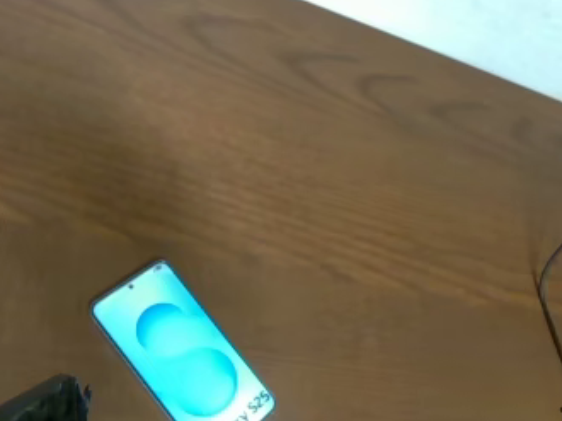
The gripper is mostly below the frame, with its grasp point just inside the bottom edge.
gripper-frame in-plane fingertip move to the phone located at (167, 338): left: 12cm, down: 19cm
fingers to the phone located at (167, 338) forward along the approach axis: 26cm
